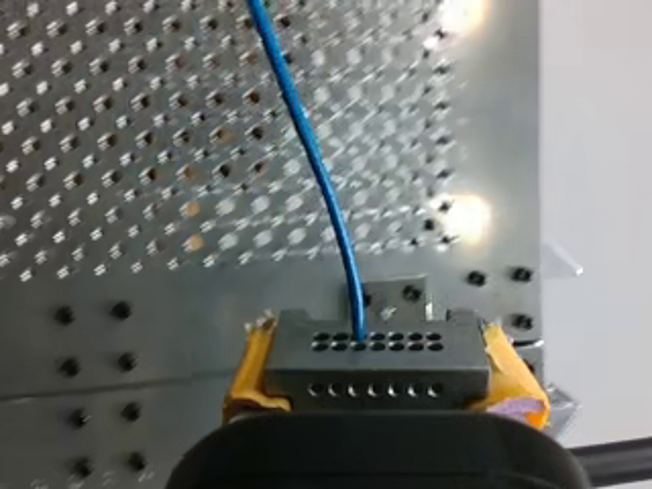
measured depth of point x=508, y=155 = 37 cm
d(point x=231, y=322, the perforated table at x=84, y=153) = 12 cm
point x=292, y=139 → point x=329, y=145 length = 2 cm
